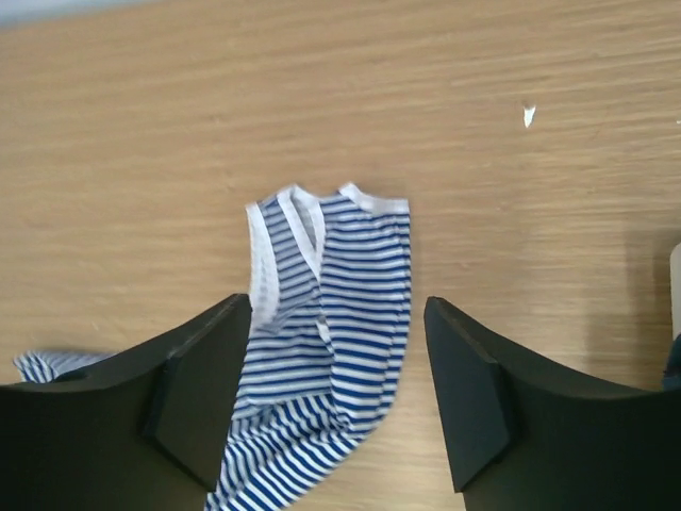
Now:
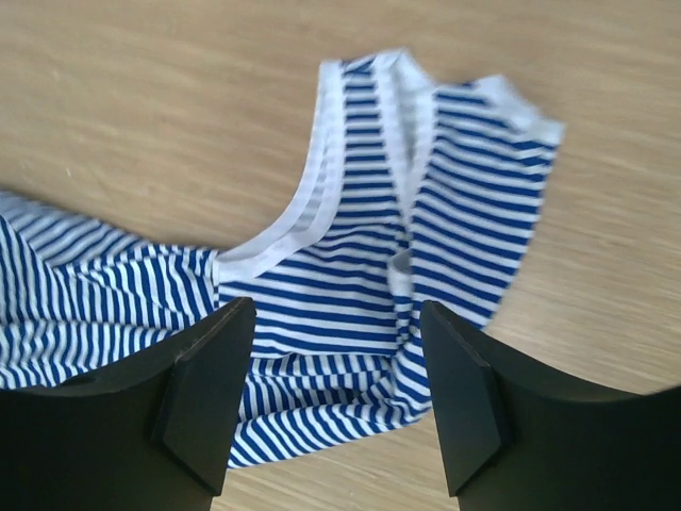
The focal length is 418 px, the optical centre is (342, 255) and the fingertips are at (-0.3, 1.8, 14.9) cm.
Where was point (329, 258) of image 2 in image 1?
[278, 330]
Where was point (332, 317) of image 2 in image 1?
[288, 370]
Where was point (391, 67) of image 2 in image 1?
[290, 197]
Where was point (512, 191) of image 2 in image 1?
[384, 249]
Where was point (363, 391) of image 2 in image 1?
[326, 426]
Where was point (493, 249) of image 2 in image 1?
[386, 292]
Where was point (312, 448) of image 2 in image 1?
[300, 488]
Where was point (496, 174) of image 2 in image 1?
[372, 241]
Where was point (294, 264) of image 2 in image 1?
[254, 342]
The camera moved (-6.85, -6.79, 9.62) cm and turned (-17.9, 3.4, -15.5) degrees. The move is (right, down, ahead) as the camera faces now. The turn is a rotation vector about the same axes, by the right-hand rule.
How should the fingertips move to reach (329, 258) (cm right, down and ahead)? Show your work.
In image 1: (278, 330)
Lens distortion: small
With the camera's turn undone = (278, 330) rotated by (17.9, -3.4, 15.5) degrees = (252, 176)
Disparity in y = 176 − 258 = -82 px
Pixels from centre = 176 − 255 = -79 px
Depth = (focal length × move down − pixels from centre × move ahead) / disparity = (418 × (-6.79) − (-79) × 9.62) / (-82) = (-2838.22 − (-759.98)) / (-82) = -2078.24 / (-82) = 25.3 cm
Right of the camera = (x − centre x) × depth / focal length = (329 − 342) × 25.3 / 418 = -0.8 cm
Down from the camera = (y − centre y) × depth / focal length = (258 − 255) × 25.3 / 418 = 0.2 cm
From the fingertips = (right, down, depth) − fingertips = (-0.8, 0.2, 25.3) − (-0.3, 1.8, 14.9) = (-0.5, -1.6, 10.4) cm
Would closing now pinch that exact spot? no
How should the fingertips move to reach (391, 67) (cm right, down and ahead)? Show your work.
In image 1: (290, 197)
Lens distortion: small
With the camera's turn undone = (290, 197) rotated by (17.9, -3.4, 15.5) degrees = (296, 36)
Disparity in x = 296 − 391 = -95 px
Pixels from centre = 296 − 342 = -46 px
Depth = (focal length × move right − pixels from centre × move ahead) / disparity = (418 × (-6.85) − (-46) × 9.62) / (-95) = (-2863.3 − (-442.52)) / (-95) = -2420.78 / (-95) = 25.5 cm
Right of the camera = (x − centre x) × depth / focal length = (391 − 342) × 25.5 / 418 = 3.0 cm
Down from the camera = (y − centre y) × depth / focal length = (67 − 255) × 25.5 / 418 = -11.5 cm
From the fingertips = (right, down, depth) − fingertips = (3.0, -11.5, 25.5) − (-0.3, 1.8, 14.9) = (3.3, -13.3, 10.6) cm
Would closing now pinch that exact spot? no
